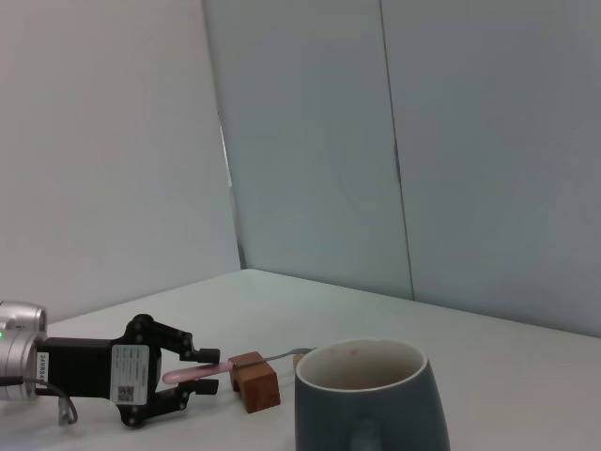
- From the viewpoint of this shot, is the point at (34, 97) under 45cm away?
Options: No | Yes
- No
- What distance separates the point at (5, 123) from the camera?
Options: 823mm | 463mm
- 823mm
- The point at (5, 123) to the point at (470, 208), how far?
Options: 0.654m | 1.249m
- 0.654m
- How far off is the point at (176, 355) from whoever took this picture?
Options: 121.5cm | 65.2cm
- 65.2cm
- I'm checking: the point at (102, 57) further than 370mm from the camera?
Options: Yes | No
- Yes
